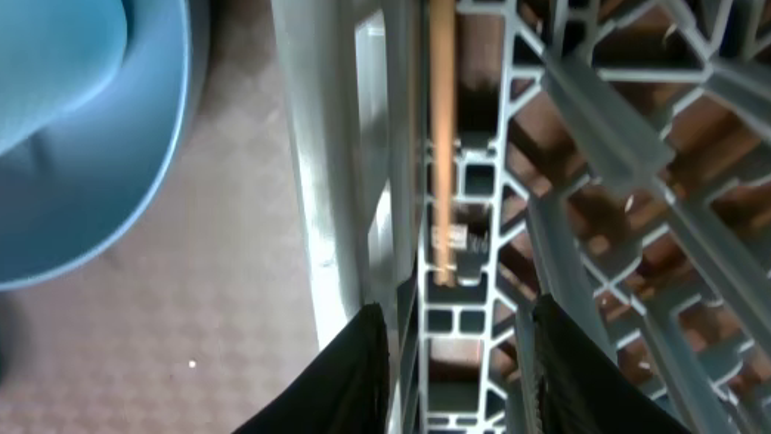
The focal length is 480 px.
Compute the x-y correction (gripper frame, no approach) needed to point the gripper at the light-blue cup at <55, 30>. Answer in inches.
Left: 4.1 in / up: 2.0 in
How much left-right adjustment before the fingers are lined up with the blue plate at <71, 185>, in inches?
Left: 5.4 in
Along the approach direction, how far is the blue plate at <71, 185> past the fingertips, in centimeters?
8.1 cm
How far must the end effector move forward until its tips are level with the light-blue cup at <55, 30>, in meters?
0.058 m
